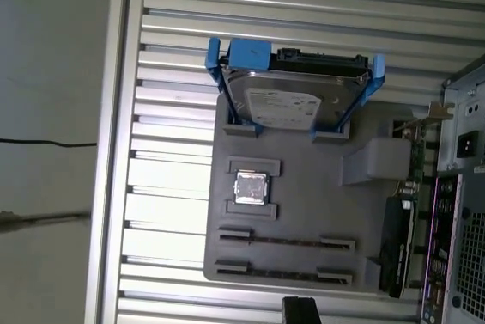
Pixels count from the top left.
Q: Applying a synthetic depth-of-field filter focused right near the lens, which would lose less detail, the silver hard drive or the ram?
A: the silver hard drive
Q: Which way should I push the expansion card seen at <407, 226> to get it closer to the silver hard drive: right or left, from the camera's view?
A: left
Q: Seen from the camera, does reaching the expansion card seen at <407, 226> from its right put the hand between the square CPU chip seen at <251, 187> and the expansion card seen at <407, 226>?
A: no
